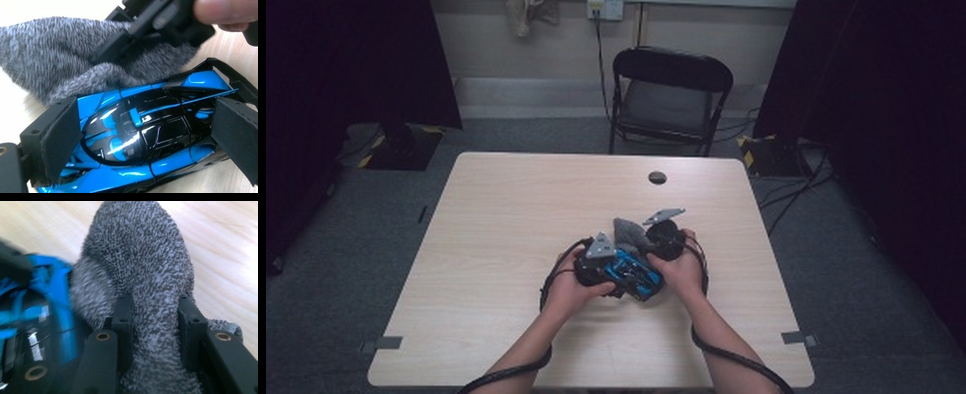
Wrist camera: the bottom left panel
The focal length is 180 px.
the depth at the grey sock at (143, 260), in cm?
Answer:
8.1 cm
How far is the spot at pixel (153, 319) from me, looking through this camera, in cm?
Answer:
6.7 cm
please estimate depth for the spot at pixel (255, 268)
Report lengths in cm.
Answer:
14.3 cm
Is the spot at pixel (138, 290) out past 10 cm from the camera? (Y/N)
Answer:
N
